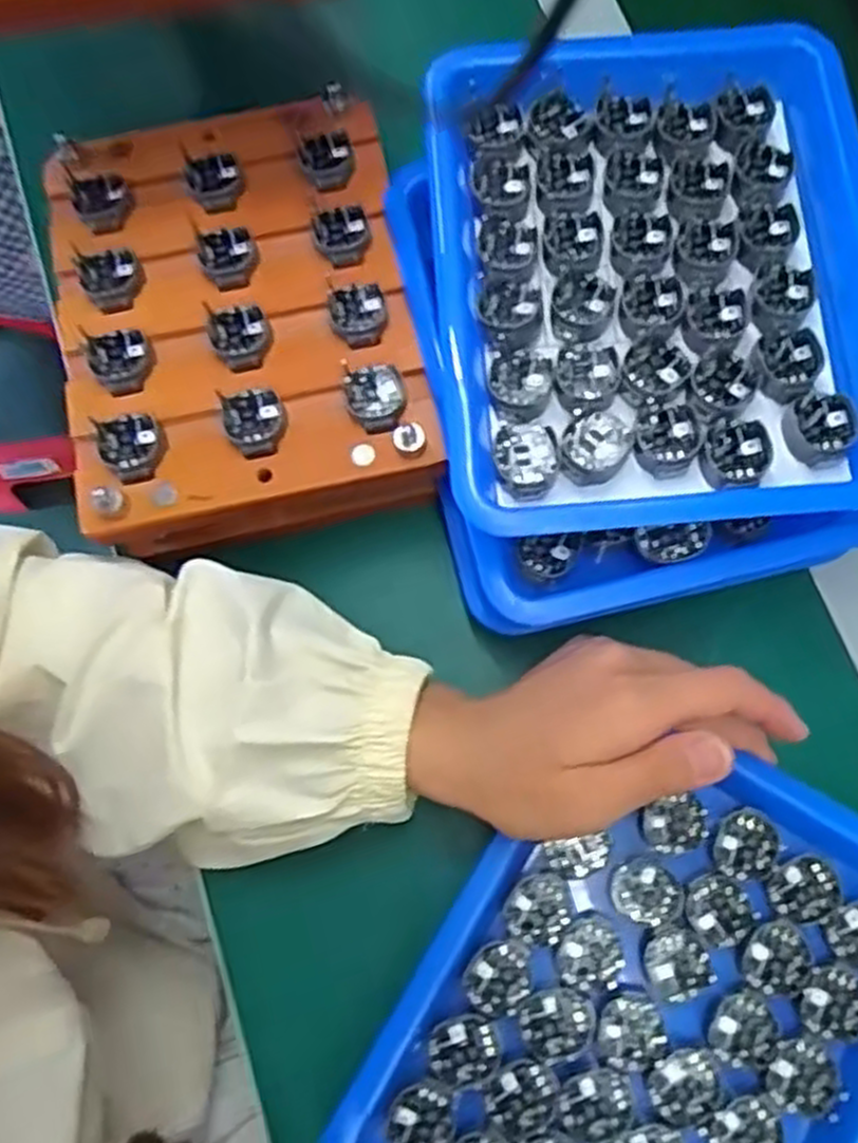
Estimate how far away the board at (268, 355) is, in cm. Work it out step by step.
Edge pixels: (187, 122), (265, 538)
Real span ≈ 18.8 cm
Span in the image = √((265 − 187)² + (538 − 122)²) = 423 px
Focal length ≈ 840 px
Distance = focal length × real span ÷ span in the image = 840 × 18.8 ÷ 423 = 37.3 cm
